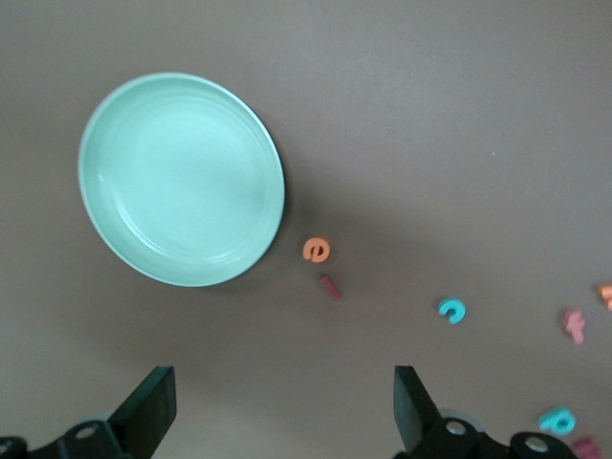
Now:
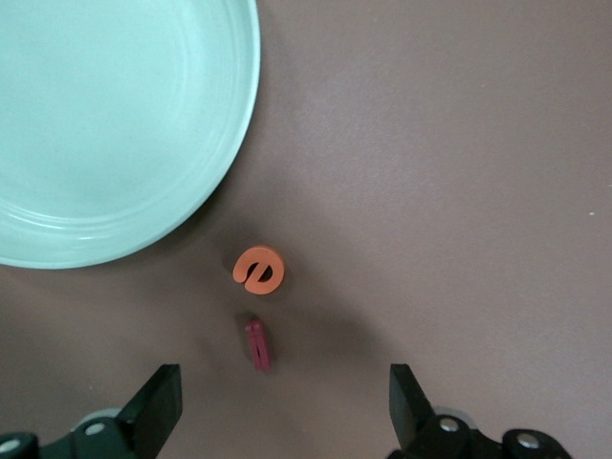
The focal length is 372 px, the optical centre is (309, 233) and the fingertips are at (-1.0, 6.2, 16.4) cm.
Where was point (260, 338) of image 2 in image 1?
[330, 284]
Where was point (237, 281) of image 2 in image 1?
[307, 259]
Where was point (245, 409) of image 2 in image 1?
[334, 322]
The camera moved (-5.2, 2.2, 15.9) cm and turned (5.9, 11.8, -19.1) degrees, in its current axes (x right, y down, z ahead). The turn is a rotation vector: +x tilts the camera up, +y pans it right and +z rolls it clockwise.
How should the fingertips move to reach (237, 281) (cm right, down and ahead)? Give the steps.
Same point in image 1: (307, 259)
Lens distortion: small
Without the rotation = (307, 259) rotated by (-5.9, -11.8, 19.1) degrees = (215, 283)
Disparity in x = 215 - 237 = -22 px
Pixels from centre = 215 - 309 = -94 px
Depth = (focal length × move right - pixels from centre × move ahead) / disparity = (372 × (-5.2) - (-94) × 15.9) / (-22) = (-1934.4 - (-1494.6)) / (-22) = -439.8 / (-22) = 20.0 cm
Right of the camera = (x - centre x) × depth / focal length = (237 - 309) × 20.0 / 372 = -3.9 cm
Down from the camera = (y - centre y) × depth / focal length = (281 - 233) × 20.0 / 372 = 2.6 cm
Offset = (right, down, depth) - fingertips = (-3.9, 2.6, 20.0) - (-1.0, 6.2, 16.4) = (-2.9, -3.6, 3.6) cm
Would closing now pinch that exact spot? no
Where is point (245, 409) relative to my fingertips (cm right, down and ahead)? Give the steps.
Same point in image 1: (334, 322)
Lens distortion: small
Without the rotation = (334, 322) rotated by (-5.9, -11.8, 19.1) degrees = (219, 355)
Disparity in y = 355 - 409 = -54 px
Pixels from centre = 355 - 233 = 122 px
Depth = (focal length × move down - pixels from centre × move ahead) / disparity = (372 × 2.2 - 122 × 15.9) / (-54) = (818.4 - 1939.8) / (-54) = -1121.4 / (-54) = 20.8 cm
Right of the camera = (x - centre x) × depth / focal length = (245 - 309) × 20.8 / 372 = -3.6 cm
Down from the camera = (y - centre y) × depth / focal length = (409 - 233) × 20.8 / 372 = 9.8 cm
Offset = (right, down, depth) - fingertips = (-3.6, 9.8, 20.8) - (-1.0, 6.2, 16.4) = (-2.6, 3.6, 4.4) cm
Would closing now pinch that exact spot? no
